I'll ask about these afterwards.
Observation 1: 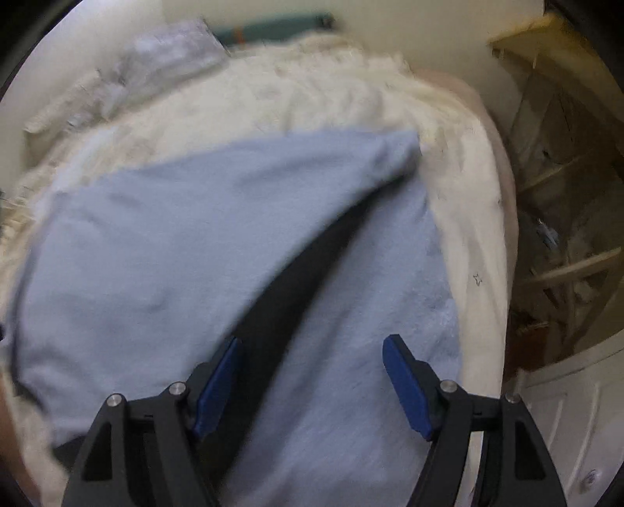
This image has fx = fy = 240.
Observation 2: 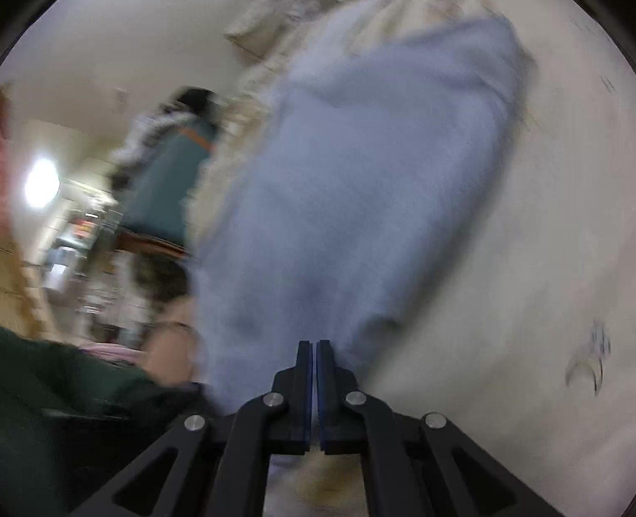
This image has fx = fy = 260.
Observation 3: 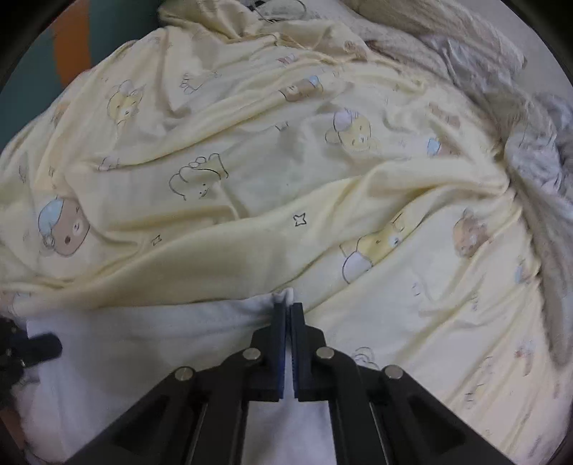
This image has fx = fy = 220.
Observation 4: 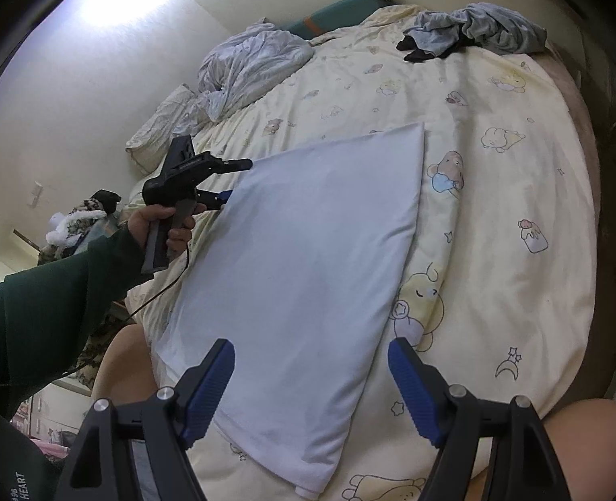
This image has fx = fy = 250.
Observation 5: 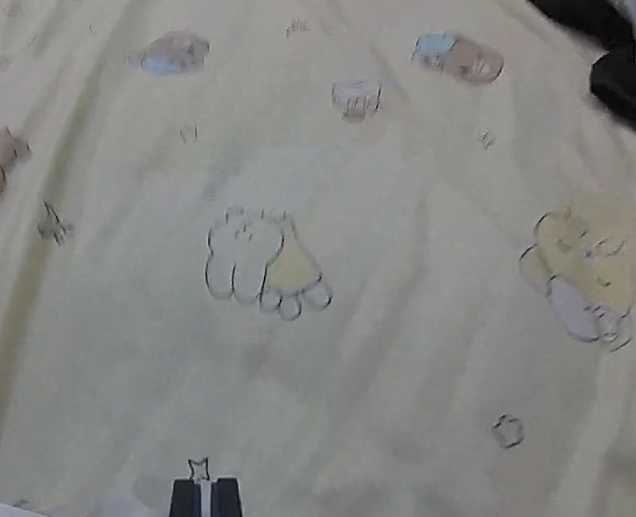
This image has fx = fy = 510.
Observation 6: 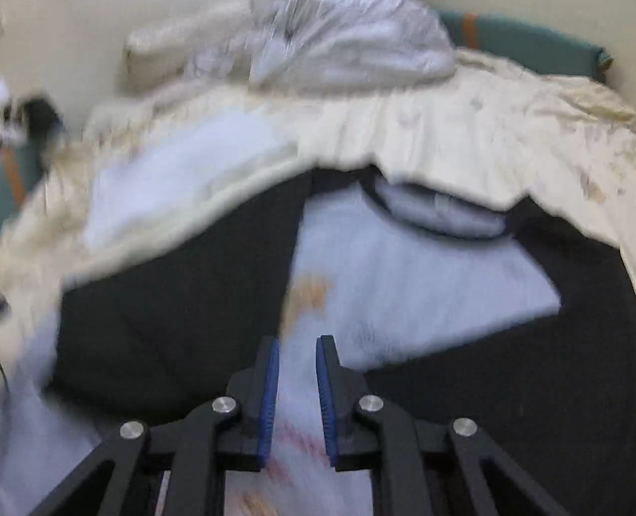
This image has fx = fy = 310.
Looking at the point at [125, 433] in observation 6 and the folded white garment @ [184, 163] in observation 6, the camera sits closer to the point at [125, 433] in observation 6.
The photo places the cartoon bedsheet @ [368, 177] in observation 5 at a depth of 201 mm.
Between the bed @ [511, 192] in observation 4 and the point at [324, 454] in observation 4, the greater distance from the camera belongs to the bed @ [511, 192] in observation 4.
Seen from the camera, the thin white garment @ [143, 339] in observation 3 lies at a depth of 101 mm.
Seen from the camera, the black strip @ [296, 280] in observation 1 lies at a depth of 133 mm.
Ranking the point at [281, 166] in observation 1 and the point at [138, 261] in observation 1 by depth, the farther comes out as the point at [281, 166] in observation 1.
